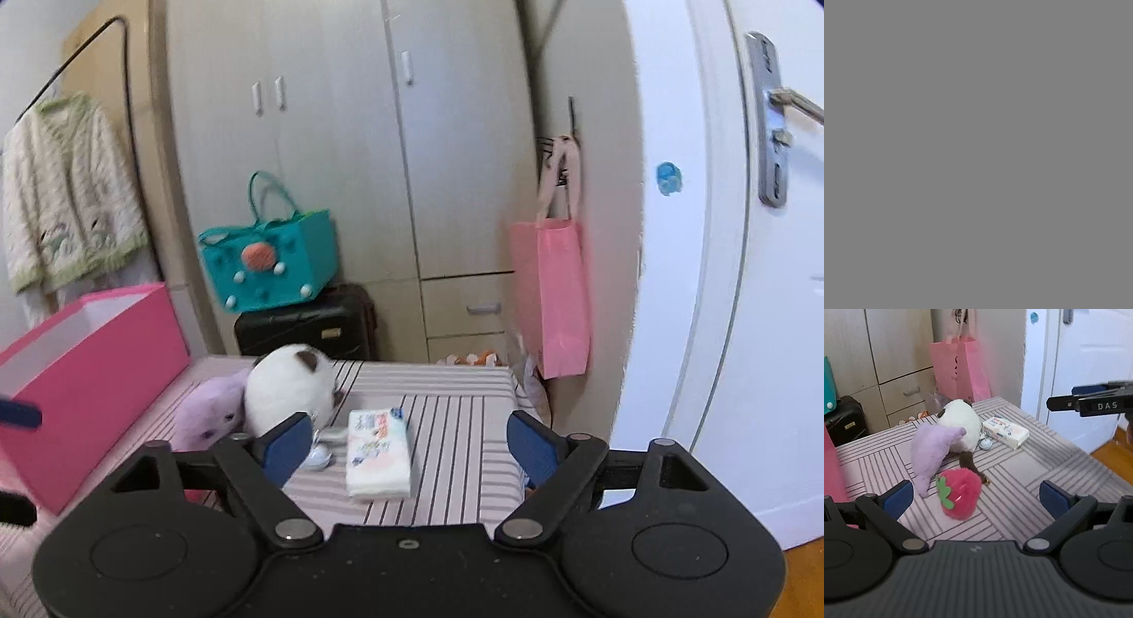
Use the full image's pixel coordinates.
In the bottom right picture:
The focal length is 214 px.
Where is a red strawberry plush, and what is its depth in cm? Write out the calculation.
Position in the image: (960, 492)
Edge pixels: (938, 495), (980, 493)
Apparent size = sqrt((980 - 938)**2 + (495 - 493)**2) = 42 px
Physical size ~ 5.1 cm
Depth = focal length * physical size / apparent size = 214 * 5.1 / 42 = 26.0 cm
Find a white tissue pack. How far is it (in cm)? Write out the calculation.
Position in the image: (1005, 431)
Edge pixels: (984, 421), (1025, 441)
Apparent size = sqrt((1025 - 984)**2 + (441 - 421)**2) = 46 px
Physical size ~ 8.3 cm
Depth = focal length * physical size / apparent size = 214 * 8.3 / 46 = 38.6 cm
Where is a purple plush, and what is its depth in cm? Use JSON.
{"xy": [932, 450], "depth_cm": 27.5}
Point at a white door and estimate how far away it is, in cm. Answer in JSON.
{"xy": [1094, 342], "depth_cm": 74.3}
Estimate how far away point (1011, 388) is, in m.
0.72
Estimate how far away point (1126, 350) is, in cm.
90.8
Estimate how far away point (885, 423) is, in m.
1.12
